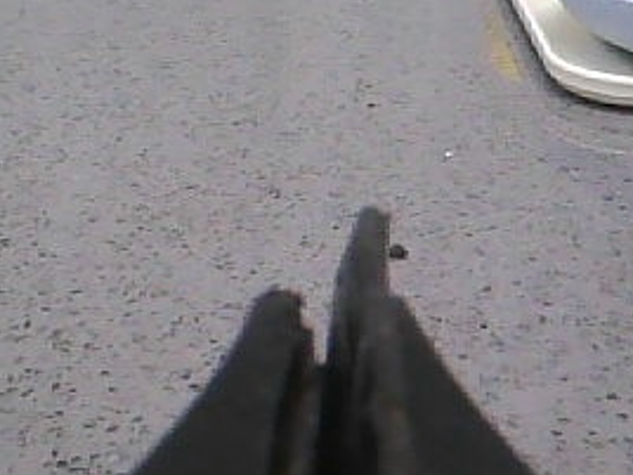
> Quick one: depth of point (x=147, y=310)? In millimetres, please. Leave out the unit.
315
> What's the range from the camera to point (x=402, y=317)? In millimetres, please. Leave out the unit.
112
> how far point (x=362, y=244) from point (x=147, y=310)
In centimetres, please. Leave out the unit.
18.4
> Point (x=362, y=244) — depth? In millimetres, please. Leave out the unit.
139
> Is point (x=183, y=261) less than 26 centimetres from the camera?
no
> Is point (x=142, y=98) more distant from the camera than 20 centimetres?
yes
